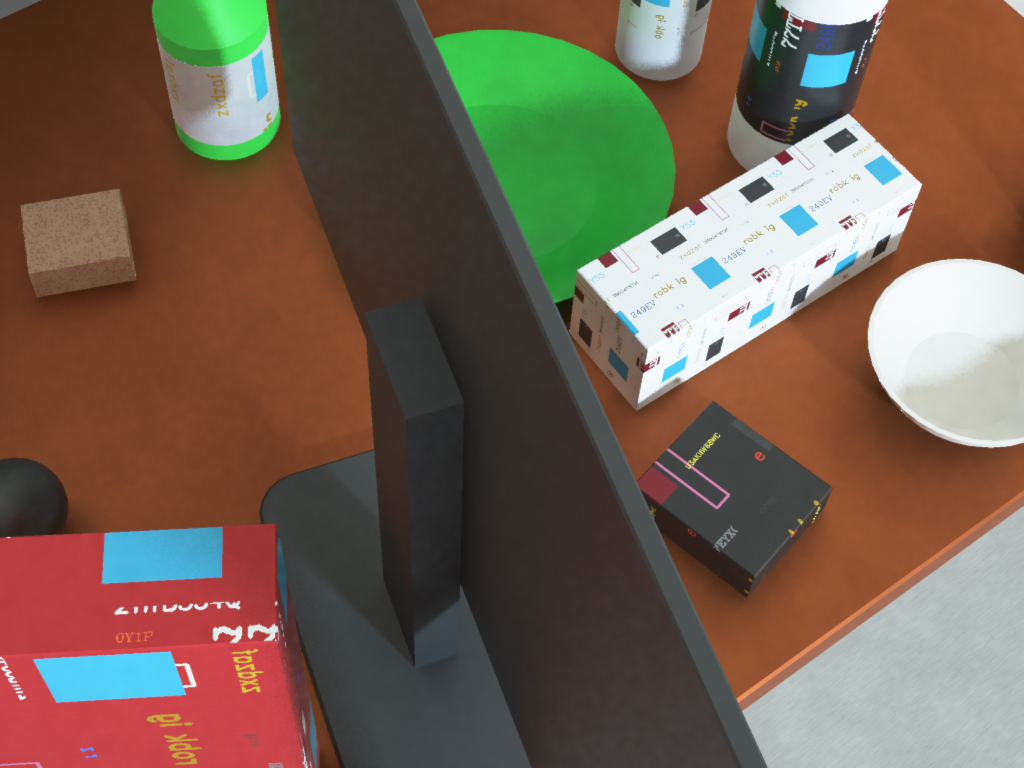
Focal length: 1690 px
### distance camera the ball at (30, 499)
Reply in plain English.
0.912 m.

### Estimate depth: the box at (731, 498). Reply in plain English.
0.954 m or so.

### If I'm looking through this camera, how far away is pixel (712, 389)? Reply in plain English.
It's 1.025 m away.

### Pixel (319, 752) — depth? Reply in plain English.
The depth is 0.899 m.

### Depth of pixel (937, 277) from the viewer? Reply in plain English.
Looks like 1.035 m.

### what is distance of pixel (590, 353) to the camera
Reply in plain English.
Approximately 1.029 m.

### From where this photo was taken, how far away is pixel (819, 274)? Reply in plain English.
1.032 m.

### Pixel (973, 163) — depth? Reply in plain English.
Approximately 1.123 m.

